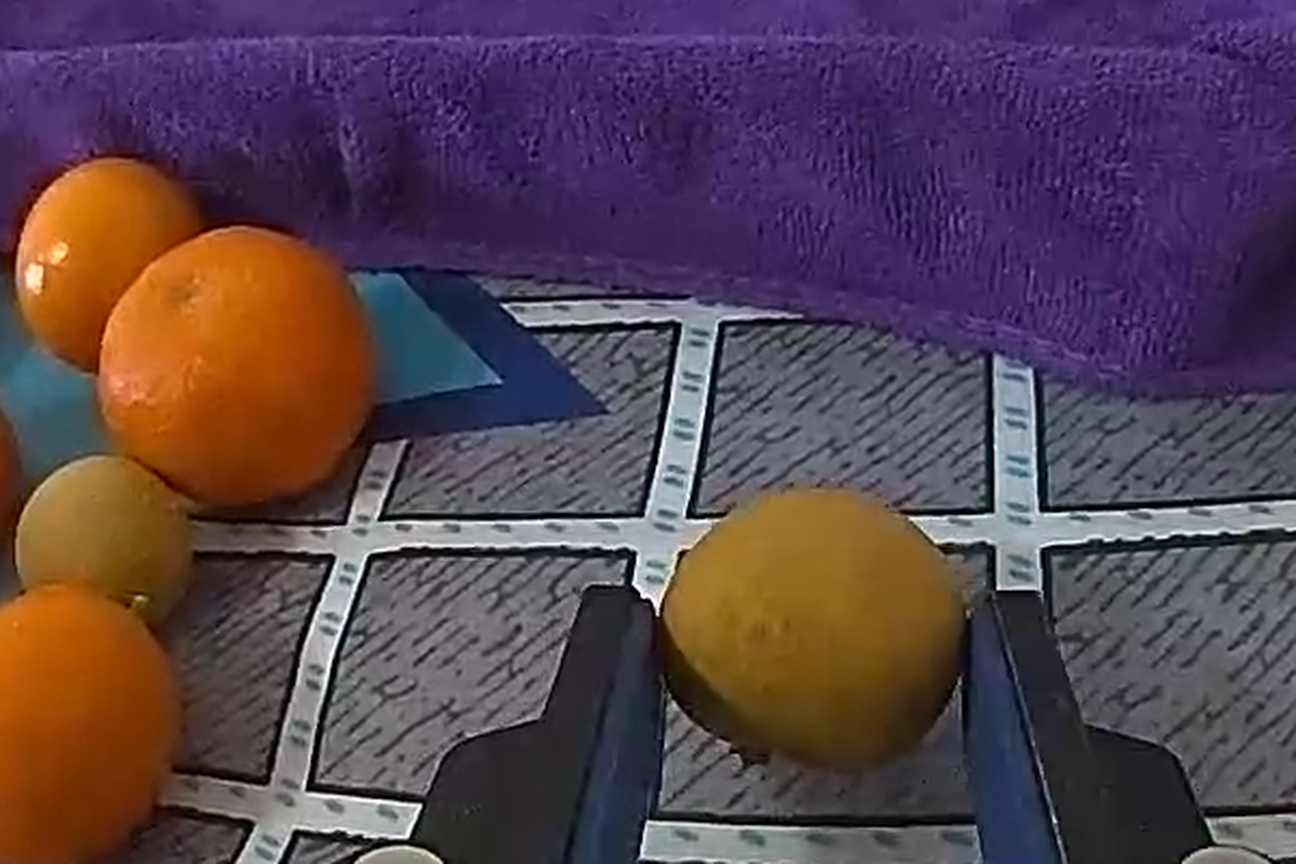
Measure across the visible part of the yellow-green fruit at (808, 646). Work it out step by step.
True size ≈ 2.5 cm
Opposite edges: (792, 761), (832, 486)
Size in the image = √((832 - 792)² + (761 - 486)²) = 278 px
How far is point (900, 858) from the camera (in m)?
0.127
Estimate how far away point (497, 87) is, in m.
0.177
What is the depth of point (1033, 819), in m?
0.084
